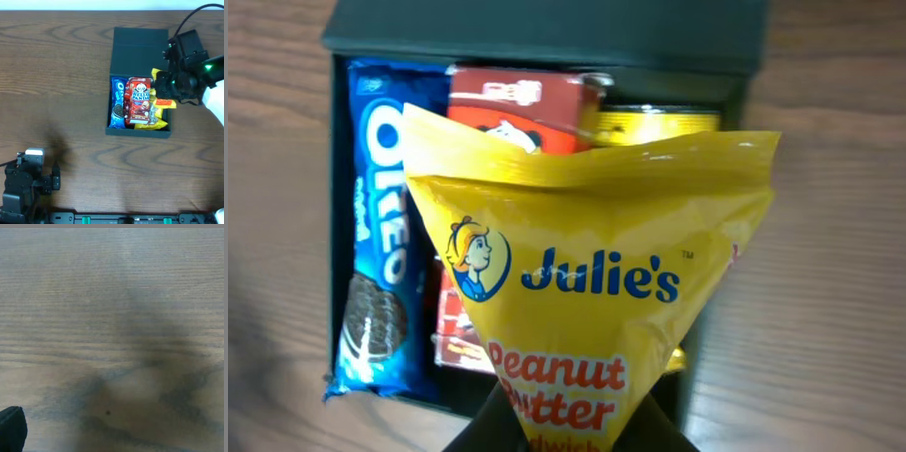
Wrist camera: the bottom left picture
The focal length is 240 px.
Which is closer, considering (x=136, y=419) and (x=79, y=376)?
(x=136, y=419)

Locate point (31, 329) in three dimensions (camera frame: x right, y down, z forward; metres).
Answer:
(-0.077, -0.010, 0.238)

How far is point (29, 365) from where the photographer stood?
222 millimetres

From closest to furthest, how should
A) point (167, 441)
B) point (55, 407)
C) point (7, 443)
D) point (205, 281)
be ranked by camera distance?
point (7, 443)
point (167, 441)
point (55, 407)
point (205, 281)

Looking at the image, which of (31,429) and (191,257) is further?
(191,257)

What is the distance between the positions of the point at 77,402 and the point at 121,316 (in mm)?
88

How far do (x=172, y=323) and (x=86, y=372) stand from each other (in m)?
0.090

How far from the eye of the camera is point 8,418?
8.9 centimetres

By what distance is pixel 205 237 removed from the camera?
0.846 ft

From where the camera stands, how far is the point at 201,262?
24.4cm

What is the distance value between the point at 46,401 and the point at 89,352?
5.4 centimetres

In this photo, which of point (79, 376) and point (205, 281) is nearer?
point (79, 376)

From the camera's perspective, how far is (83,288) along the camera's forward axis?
25.0 centimetres

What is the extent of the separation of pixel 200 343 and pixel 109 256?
138 mm

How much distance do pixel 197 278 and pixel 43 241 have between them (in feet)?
0.600

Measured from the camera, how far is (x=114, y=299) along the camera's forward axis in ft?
0.786

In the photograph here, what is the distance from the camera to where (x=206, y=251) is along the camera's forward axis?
250mm

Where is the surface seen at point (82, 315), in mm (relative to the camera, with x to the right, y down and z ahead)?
(-28, -24, 237)

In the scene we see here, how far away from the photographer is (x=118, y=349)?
0.707 feet

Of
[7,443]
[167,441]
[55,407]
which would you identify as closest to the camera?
[7,443]

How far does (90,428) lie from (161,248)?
19.8 cm

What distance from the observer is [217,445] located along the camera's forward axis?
172 millimetres

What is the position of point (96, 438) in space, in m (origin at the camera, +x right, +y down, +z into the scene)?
(-0.011, 0.076, 0.187)
